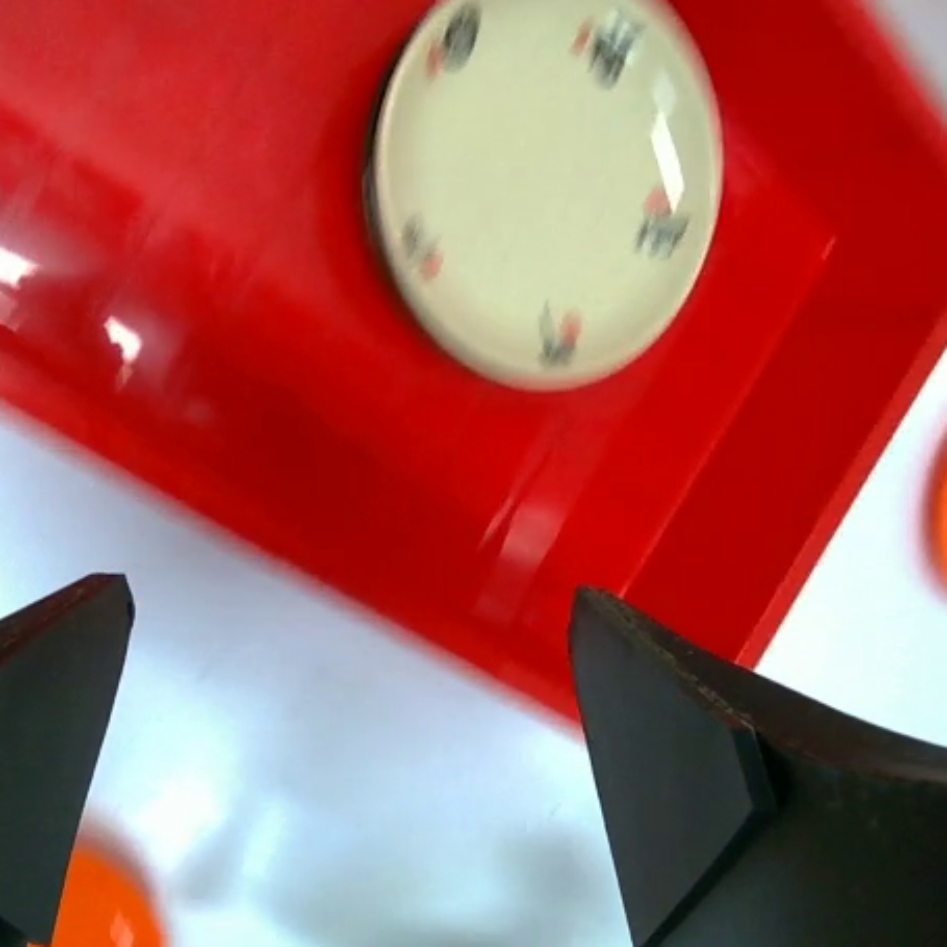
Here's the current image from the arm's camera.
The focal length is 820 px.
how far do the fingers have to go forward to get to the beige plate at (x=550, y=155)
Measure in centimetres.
Along where the gripper points, the separation between its tips and the beige plate at (x=550, y=155) is 22.5 cm.
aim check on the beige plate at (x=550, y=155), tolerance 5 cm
No
